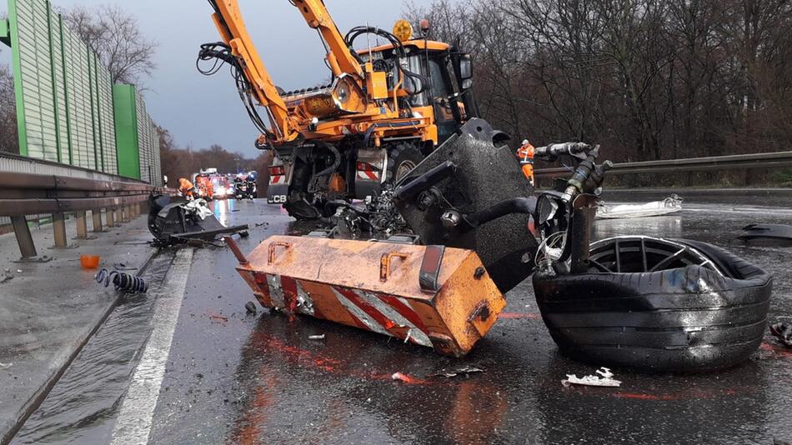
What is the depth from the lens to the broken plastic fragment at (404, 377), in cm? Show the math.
Edge pixels: (391, 375), (419, 382)
True size parallel to the image plane ≈ 13.9 cm
Apparent size = √((419 − 391)² + (382 − 375)²) = 29 px
Focal length ≈ 570 px
Distance = focal length × true size ÷ apparent size = 570 × 13.9 ÷ 29 = 273.2 cm
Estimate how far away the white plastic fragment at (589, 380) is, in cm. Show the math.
Edge pixels: (561, 381), (621, 383)
True size parallel to the image plane ≈ 27.7 cm
Apparent size = √((621 − 561)² + (383 − 381)²) = 60 px
Distance = focal length × true size ÷ apparent size = 570 × 27.7 ÷ 60 = 263.1 cm
